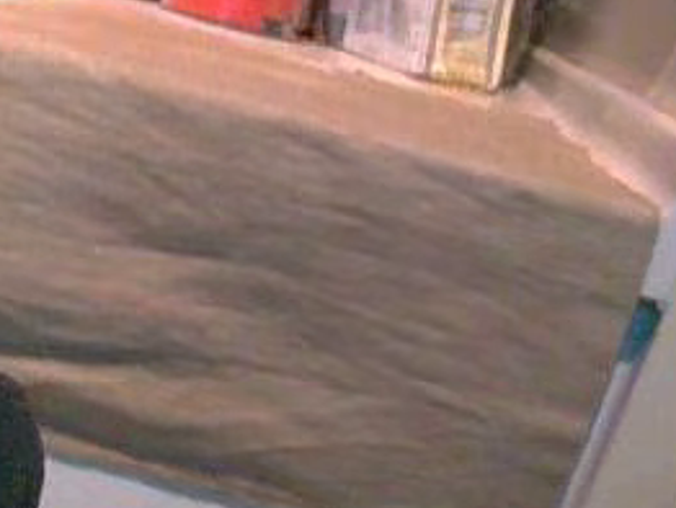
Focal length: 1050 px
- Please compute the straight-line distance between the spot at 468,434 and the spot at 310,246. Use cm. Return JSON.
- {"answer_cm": 11.3}
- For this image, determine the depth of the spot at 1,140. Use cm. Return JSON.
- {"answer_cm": 43.6}
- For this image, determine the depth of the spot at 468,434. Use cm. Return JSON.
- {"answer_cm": 46.7}
